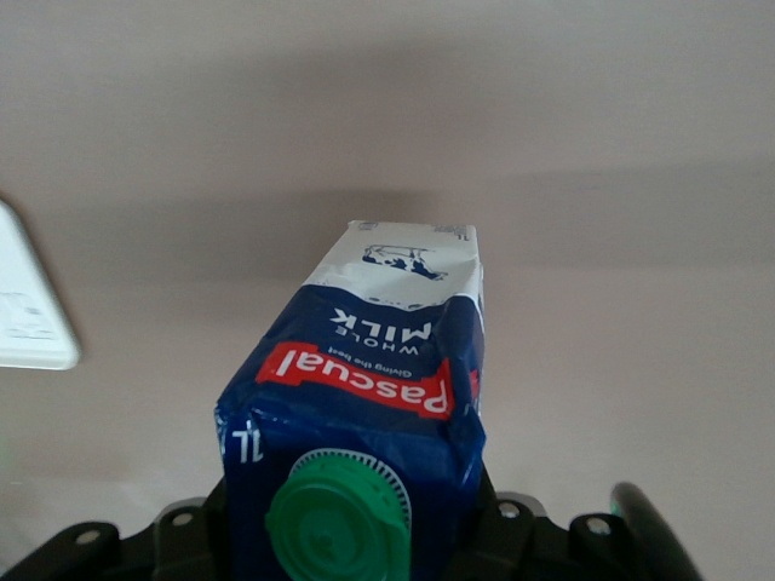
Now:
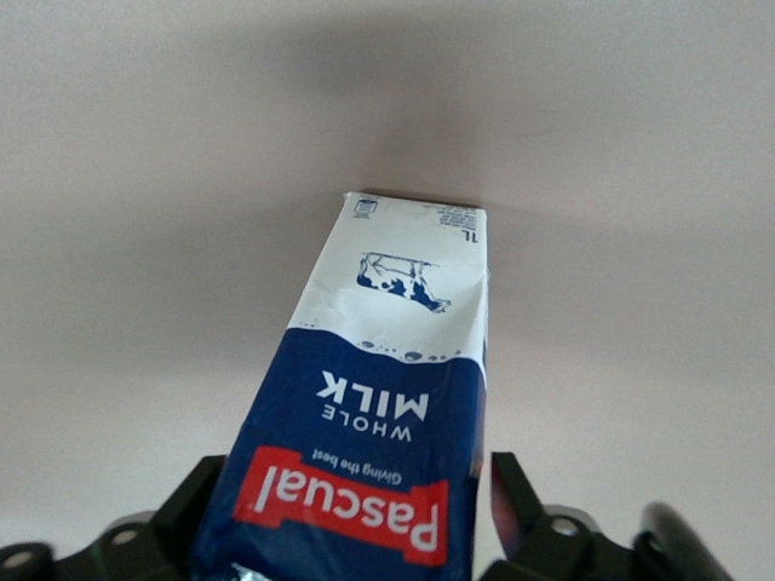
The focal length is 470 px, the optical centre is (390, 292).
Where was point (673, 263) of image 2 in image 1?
[686, 267]
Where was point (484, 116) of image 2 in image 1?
[568, 176]
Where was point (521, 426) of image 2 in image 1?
[577, 387]
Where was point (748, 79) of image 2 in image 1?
[728, 157]
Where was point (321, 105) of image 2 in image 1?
[464, 168]
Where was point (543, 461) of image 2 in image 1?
[592, 415]
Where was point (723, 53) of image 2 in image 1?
[713, 143]
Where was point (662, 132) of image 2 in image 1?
[678, 186]
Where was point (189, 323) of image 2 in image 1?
hidden
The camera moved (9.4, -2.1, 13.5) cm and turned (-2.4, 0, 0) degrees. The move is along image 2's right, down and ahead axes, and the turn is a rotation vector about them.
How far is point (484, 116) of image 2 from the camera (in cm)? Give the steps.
Match in image 1: (568, 176)
Lens distortion: small
With the camera's turn undone = (568, 176) rotated by (2.4, 0, 0) degrees = (570, 155)
Parallax in x = 570 - 484 = 86 px
Pixels from centre = 570 - 390 = 180 px
Depth = (focal length · move right - pixels from centre · move ahead) / parallax = (470 · 9.4 - 180 · 13.5) / 86 = (4418 - 2430) / 86 = 1988 / 86 = 23.1 cm
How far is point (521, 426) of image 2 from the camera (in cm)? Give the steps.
Match in image 1: (577, 387)
Lens distortion: small
With the camera's turn undone = (577, 387) rotated by (2.4, 0, 0) degrees = (576, 367)
Parallax in y = 367 - 426 = -59 px
Pixels from centre = 367 - 292 = 75 px
Depth = (focal length · move down - pixels from centre · move ahead) / parallax = (470 · (-2.1) - 75 · 13.5) / (-59) = (-987 - 1012.5) / (-59) = -1999.5 / (-59) = 33.9 cm
